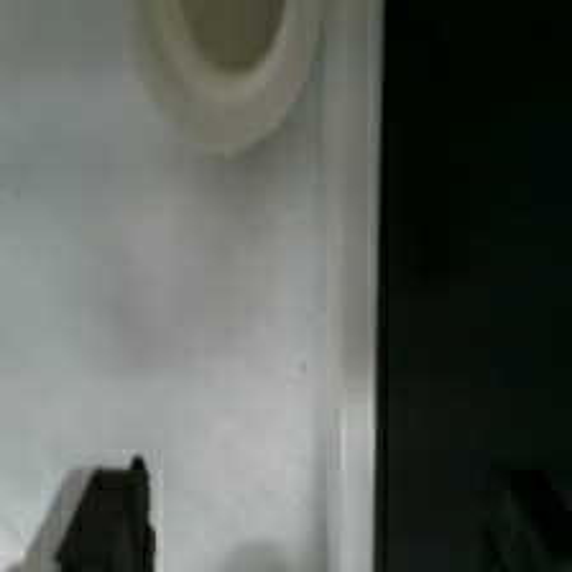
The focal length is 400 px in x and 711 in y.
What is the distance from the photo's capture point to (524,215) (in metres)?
0.112

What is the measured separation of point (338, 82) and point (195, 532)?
0.279ft

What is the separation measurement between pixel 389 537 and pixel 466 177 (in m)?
0.067

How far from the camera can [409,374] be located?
0.389 ft

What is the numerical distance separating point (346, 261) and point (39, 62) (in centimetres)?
8.0

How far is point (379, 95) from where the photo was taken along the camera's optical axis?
0.103m

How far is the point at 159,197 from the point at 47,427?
1.99 inches

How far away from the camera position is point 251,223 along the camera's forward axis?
0.349ft

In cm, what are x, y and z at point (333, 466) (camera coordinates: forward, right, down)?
(12.3, 1.3, 3.2)

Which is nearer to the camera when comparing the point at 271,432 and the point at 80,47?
the point at 80,47

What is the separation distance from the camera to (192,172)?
0.103 meters

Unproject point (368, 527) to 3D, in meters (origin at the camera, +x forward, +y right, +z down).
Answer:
(0.127, 0.025, 0.044)

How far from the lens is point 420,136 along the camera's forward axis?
10.5cm

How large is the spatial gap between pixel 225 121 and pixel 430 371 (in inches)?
2.79

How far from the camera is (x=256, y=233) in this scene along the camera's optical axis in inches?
4.21

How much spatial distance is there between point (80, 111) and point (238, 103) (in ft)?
0.125

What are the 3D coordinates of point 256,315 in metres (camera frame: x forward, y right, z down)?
(0.111, -0.009, 0.005)

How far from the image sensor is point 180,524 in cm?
12.2

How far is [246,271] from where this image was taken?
0.356 feet
